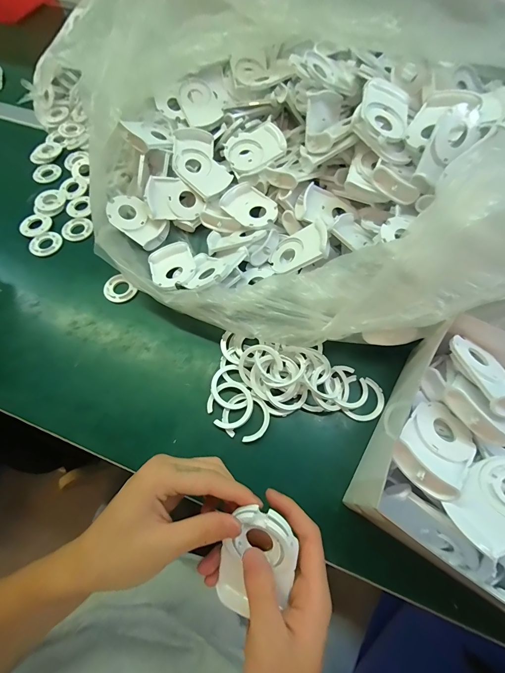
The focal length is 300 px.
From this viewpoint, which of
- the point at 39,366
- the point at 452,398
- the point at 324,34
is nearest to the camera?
the point at 452,398

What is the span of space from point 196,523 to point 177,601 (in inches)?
10.73

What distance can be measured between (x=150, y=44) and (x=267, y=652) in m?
0.68

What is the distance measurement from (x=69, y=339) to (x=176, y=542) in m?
0.28

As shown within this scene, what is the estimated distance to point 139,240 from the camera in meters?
0.43

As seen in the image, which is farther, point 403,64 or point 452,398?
point 403,64

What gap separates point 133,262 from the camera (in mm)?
416

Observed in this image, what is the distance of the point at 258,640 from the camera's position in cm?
19.7

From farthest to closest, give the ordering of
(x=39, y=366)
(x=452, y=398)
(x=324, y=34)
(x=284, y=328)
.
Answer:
(x=324, y=34) > (x=39, y=366) > (x=284, y=328) > (x=452, y=398)

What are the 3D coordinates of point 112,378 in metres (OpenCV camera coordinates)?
(-0.165, 0.049, 0.359)

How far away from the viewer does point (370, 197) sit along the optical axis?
372 millimetres

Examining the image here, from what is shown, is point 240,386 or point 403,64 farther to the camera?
point 403,64

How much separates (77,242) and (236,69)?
0.38 metres

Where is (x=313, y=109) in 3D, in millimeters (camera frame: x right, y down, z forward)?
(80, -301, 403)

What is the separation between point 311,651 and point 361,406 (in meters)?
0.21

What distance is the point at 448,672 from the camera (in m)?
0.56

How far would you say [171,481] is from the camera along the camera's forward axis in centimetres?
21.5

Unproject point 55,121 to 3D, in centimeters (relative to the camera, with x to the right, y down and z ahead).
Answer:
(-37.1, -40.4, 57.2)

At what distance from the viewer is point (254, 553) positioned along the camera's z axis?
213 millimetres

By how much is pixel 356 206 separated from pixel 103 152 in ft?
1.14

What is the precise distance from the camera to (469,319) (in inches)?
11.82

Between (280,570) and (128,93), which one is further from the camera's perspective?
(128,93)

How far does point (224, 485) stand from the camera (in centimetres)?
22.5
